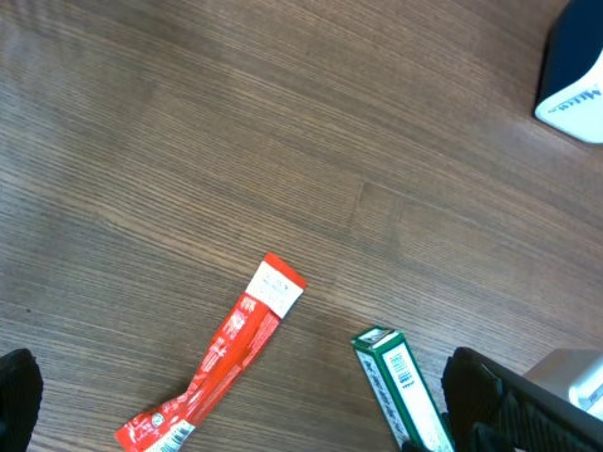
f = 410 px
If the end effector travels 7 cm straight along where it's pointed, does it stop short of the narrow green box at pixel 385,355? Reply YES or NO. -> YES.
Relative to my gripper, is the narrow green box at pixel 385,355 on the left or the right? Tell me briefly. -> Right, as far as I can tell.
In this image, how far are the gripper's fingertips from the red packet at pixel 158,428 in centimeters? Answer in a sentence. -> That's about 17.3 cm.
